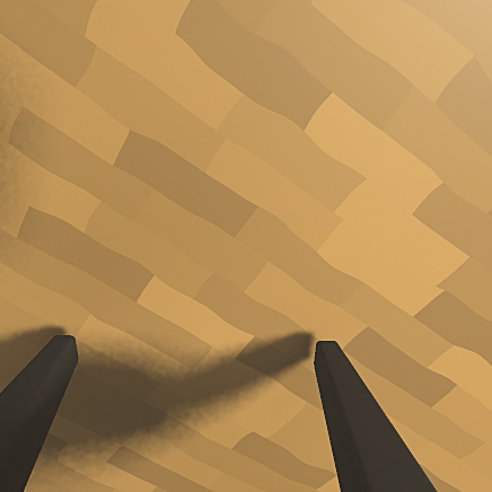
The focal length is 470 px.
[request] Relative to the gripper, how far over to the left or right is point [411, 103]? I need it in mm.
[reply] 54 mm to the right, approximately.
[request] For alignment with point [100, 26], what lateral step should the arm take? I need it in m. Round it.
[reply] Just about 0.02 m to the left.
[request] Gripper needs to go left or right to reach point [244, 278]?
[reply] Going by the photo, right.
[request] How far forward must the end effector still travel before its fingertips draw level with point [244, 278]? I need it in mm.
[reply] It's 7 mm.
